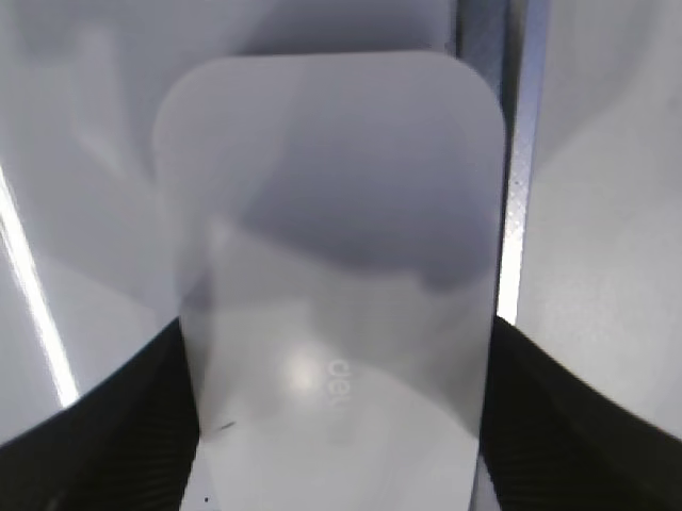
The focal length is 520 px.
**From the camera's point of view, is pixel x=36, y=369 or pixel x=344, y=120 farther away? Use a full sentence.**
Of pixel x=344, y=120 and pixel x=36, y=369, the more distant from the viewpoint is pixel x=36, y=369.

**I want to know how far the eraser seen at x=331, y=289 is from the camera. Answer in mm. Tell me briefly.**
The depth of the eraser seen at x=331, y=289 is 101 mm.

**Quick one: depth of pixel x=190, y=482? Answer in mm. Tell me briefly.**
The depth of pixel x=190, y=482 is 163 mm.

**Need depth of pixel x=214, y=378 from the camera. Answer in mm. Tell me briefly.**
The camera depth at pixel x=214, y=378 is 107 mm.

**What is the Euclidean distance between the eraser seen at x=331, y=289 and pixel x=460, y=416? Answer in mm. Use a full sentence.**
The Euclidean distance from the eraser seen at x=331, y=289 to pixel x=460, y=416 measures 41 mm.

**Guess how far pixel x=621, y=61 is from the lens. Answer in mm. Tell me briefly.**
The range from the camera to pixel x=621, y=61 is 117 mm.

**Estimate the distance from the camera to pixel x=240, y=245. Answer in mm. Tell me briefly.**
Pixel x=240, y=245 is at a depth of 98 mm.

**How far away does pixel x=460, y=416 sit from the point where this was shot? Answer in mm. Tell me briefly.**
The z-distance from the camera to pixel x=460, y=416 is 112 mm.

